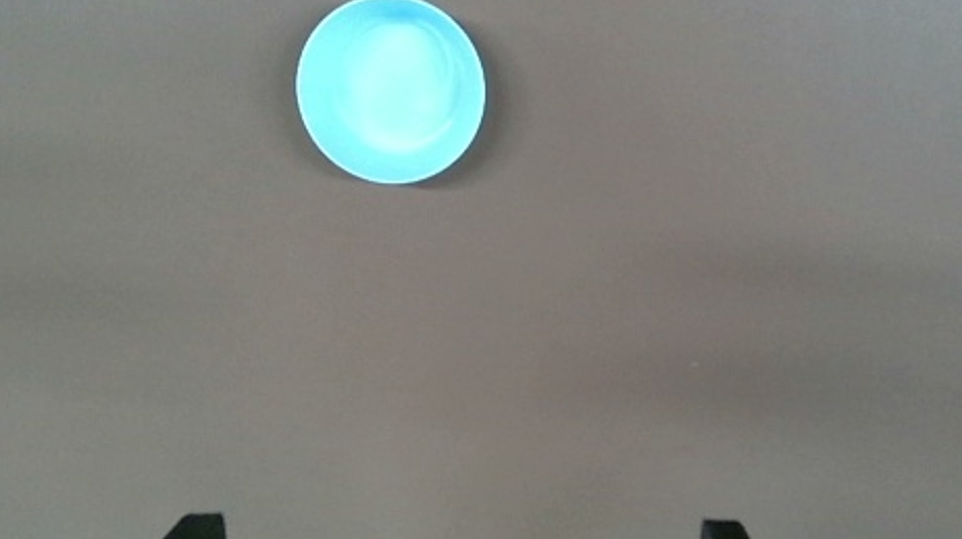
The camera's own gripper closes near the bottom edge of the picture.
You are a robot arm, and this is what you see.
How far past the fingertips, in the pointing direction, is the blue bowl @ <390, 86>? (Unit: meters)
0.406

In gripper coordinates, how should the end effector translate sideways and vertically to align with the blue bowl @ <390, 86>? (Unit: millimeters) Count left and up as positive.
(77, 122)

